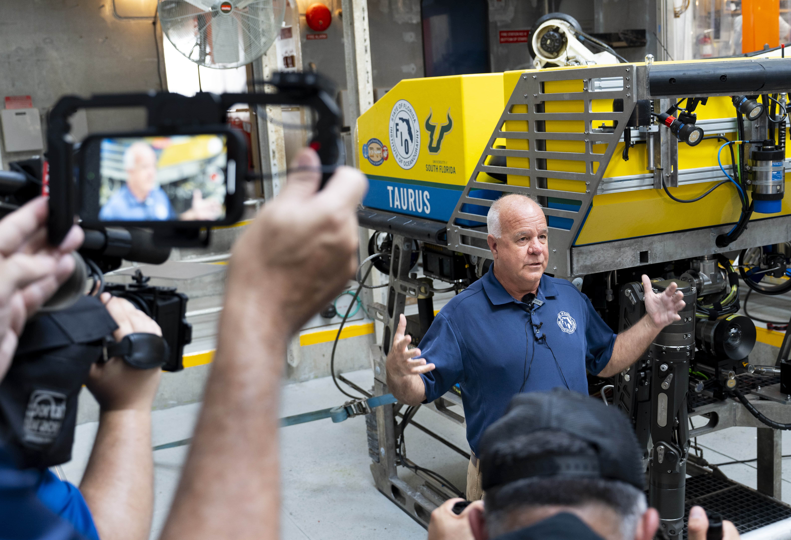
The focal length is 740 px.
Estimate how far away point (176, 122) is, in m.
0.812
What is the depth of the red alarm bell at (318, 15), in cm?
773.4
